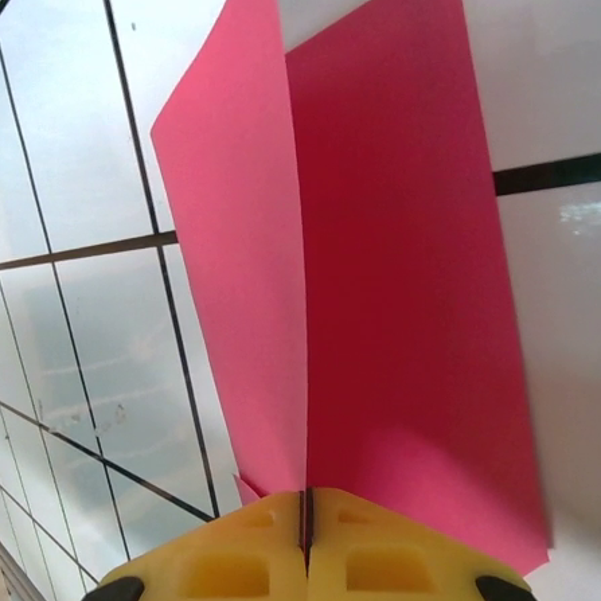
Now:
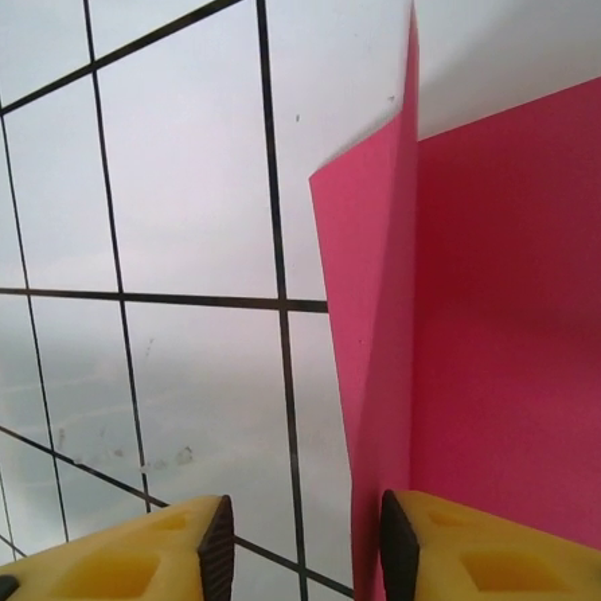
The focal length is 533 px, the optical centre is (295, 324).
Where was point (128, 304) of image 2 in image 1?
[57, 264]
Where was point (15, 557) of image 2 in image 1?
[35, 528]
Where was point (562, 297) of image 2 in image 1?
[375, 177]
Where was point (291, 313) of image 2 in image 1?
[165, 248]
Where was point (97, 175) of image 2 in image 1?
[15, 135]
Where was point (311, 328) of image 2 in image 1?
[181, 261]
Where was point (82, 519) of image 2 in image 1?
[67, 486]
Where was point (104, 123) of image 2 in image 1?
[9, 78]
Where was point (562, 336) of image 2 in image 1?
[382, 226]
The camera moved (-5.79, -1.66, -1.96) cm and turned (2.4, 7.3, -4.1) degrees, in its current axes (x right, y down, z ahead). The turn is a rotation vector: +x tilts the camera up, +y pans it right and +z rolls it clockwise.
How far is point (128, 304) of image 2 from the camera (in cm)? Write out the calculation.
Match in image 1: (57, 264)
Lens distortion: small
With the camera's turn undone = (57, 264) rotated by (-2.4, -7.3, 4.1) degrees = (-24, 263)
Parallax in x = -24 − 128 = -152 px
Pixels from centre = -24 − 295 = -319 px
Depth = (focal length × move right − pixels from centre × move ahead) / parallax = (533 × (-5.79) − (-319) × (-1.96)) / (-152) = (-3086.07 − 625.24) / (-152) = -3711.31 / (-152) = 24.4 cm
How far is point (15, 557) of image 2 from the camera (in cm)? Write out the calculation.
Match in image 1: (35, 528)
Lens distortion: small
With the camera's turn undone = (35, 528) rotated by (-2.4, -7.3, 4.1) degrees = (-77, 548)
Parallax in x = -77 − 15 = -92 px
Pixels from centre = -77 − 295 = -372 px
Depth = (focal length × move right − pixels from centre × move ahead) / parallax = (533 × (-5.79) − (-372) × (-1.96)) / (-92) = (-3086.07 − 729.12) / (-92) = -3815.19 / (-92) = 41.5 cm
